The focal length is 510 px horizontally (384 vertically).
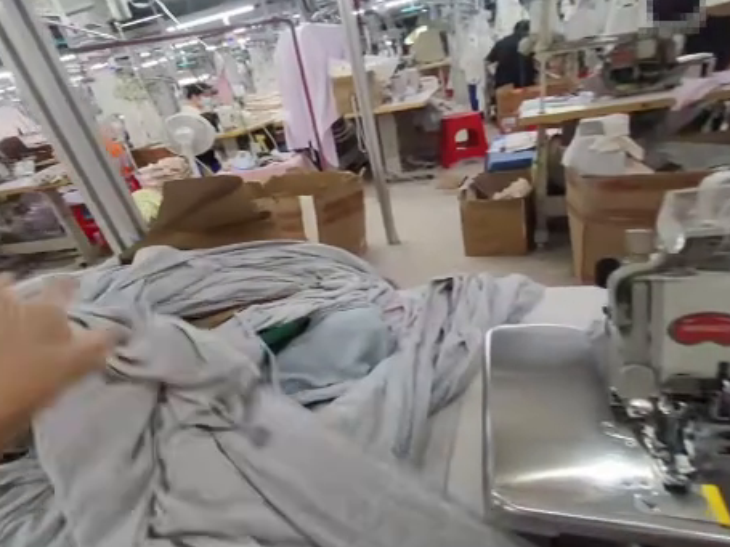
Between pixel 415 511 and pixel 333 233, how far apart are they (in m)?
1.940

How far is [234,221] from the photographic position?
789 mm

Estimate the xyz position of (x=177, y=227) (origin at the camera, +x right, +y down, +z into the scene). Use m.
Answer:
(-0.293, -0.097, 0.747)

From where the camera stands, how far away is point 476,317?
0.615m

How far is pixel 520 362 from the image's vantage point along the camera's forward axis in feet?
1.548

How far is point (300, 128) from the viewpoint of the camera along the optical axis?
131.08 inches

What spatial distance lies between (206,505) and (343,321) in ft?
0.969

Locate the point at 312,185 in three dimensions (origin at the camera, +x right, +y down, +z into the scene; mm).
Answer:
(-234, -493, 2102)

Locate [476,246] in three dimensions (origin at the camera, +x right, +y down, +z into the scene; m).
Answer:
(0.480, -0.168, 2.393)

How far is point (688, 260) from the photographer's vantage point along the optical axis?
0.901 ft

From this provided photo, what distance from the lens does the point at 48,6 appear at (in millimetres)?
2323

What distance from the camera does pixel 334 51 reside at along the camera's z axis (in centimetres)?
294.6

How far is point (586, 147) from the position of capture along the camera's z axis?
1723mm

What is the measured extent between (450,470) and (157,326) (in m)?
0.317

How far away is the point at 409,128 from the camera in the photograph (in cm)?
385.3
